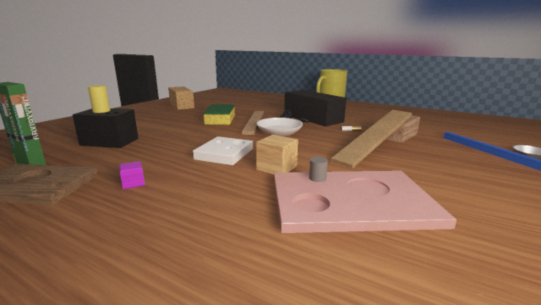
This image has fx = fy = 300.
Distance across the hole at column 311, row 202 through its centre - 4 cm
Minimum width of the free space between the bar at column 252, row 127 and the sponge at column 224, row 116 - 4 cm
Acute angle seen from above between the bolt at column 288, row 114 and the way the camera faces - 19°
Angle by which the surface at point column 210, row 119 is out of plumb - 1°
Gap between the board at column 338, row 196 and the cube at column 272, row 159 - 1 cm
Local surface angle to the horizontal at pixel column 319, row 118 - 90°
